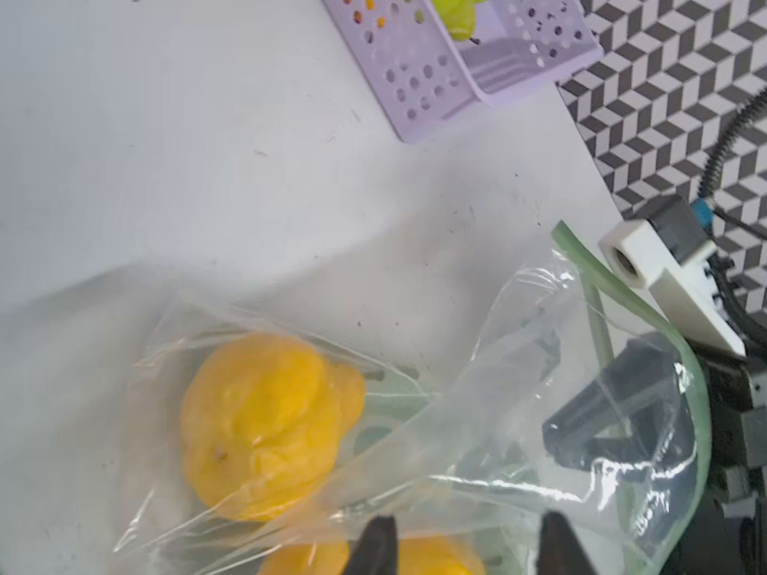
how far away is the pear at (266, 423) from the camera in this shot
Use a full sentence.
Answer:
The distance between the lens and the pear at (266, 423) is 21.7 cm.
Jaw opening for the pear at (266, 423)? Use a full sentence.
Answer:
The pear at (266, 423) has a width of 6.7 cm.
